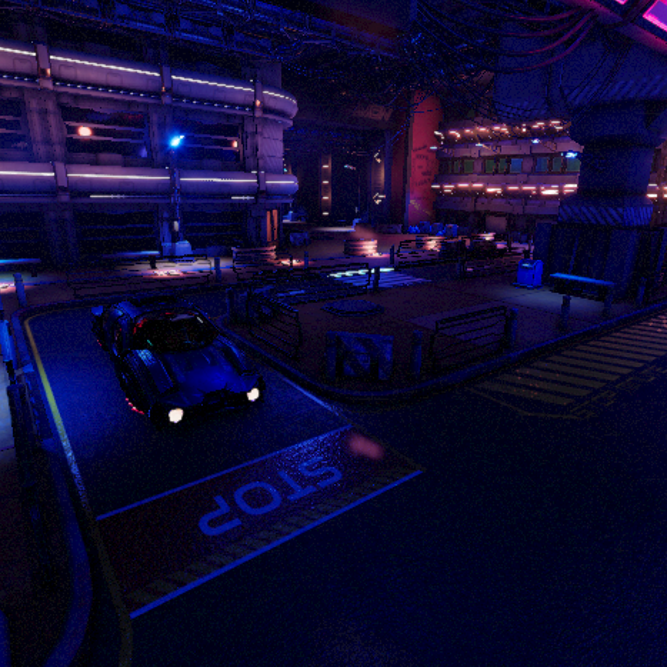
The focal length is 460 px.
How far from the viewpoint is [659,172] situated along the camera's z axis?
91.6ft

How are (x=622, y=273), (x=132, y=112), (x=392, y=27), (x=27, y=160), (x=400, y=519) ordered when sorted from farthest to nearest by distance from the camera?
1. (x=132, y=112)
2. (x=27, y=160)
3. (x=622, y=273)
4. (x=400, y=519)
5. (x=392, y=27)

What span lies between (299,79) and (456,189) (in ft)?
53.7

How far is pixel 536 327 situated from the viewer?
1372cm

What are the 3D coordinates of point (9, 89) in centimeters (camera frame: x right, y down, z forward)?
(-1359, -1033, 2015)

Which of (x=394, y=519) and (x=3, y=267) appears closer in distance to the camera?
(x=394, y=519)

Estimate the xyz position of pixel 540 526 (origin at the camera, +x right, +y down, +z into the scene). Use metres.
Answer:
(2.73, 2.52, 5.85)

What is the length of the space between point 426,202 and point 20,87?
3251 cm

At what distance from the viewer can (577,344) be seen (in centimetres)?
1278

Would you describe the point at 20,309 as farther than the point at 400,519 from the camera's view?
Yes

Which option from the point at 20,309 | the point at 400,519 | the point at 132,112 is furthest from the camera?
the point at 132,112

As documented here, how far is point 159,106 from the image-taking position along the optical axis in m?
23.3

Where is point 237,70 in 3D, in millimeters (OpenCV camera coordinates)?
(-5142, -14440, 25275)

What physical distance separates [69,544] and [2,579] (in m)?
0.63

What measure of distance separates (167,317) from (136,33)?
1742 centimetres

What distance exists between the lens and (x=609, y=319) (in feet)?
48.3

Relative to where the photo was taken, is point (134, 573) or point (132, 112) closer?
point (134, 573)

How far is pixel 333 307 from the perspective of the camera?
15357 millimetres

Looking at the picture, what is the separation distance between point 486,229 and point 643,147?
23101mm

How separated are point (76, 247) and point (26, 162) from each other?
4.13 meters

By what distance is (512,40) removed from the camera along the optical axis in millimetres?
20395

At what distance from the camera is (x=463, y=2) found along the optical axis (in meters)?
8.45

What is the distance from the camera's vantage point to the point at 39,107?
2073 cm
